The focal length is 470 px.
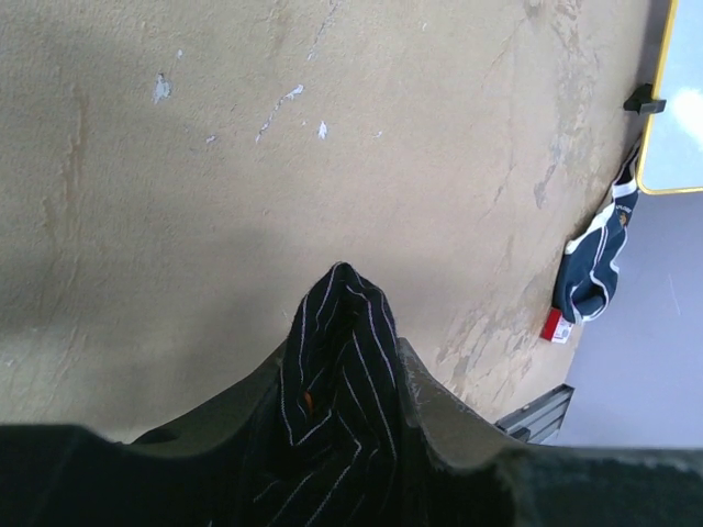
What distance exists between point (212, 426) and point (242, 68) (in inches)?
5.17

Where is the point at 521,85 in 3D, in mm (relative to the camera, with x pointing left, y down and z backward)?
(-118, -124, -321)

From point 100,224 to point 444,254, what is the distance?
0.704ft

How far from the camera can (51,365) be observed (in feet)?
0.498

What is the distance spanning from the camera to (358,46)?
0.668 ft

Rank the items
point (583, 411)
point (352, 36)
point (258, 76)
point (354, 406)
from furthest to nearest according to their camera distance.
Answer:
point (583, 411) → point (352, 36) → point (258, 76) → point (354, 406)

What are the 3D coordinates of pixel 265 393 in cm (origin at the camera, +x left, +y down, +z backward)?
(1.7, 2.6, -9.6)

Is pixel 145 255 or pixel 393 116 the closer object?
pixel 145 255

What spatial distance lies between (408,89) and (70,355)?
0.606ft

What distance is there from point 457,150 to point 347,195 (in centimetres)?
9.6

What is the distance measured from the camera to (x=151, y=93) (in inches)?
5.84

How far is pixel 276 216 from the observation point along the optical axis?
0.654ft

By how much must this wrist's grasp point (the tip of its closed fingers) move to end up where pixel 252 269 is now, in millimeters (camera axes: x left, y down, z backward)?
(41, -24, -51)

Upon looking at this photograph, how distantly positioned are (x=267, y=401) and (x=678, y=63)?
585mm

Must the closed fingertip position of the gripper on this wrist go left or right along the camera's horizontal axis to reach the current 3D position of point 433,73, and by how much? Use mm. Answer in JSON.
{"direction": "right", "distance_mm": 43}

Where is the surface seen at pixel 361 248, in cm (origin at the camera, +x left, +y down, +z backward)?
(-0.6, -0.8, -24.7)

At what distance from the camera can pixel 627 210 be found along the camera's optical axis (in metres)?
0.573

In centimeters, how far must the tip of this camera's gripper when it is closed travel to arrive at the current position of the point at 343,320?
2.3

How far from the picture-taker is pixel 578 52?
1.230ft

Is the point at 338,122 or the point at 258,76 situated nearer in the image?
the point at 258,76

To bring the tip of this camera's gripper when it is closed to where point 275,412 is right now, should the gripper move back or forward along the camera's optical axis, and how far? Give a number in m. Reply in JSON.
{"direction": "back", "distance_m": 0.061}

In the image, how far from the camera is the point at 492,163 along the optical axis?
32.5cm

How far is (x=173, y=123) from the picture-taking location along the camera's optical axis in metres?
0.157

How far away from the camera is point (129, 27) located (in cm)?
13.9

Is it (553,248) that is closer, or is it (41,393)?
(41,393)

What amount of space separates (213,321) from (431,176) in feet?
0.494

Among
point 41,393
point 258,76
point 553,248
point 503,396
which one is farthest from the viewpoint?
point 503,396
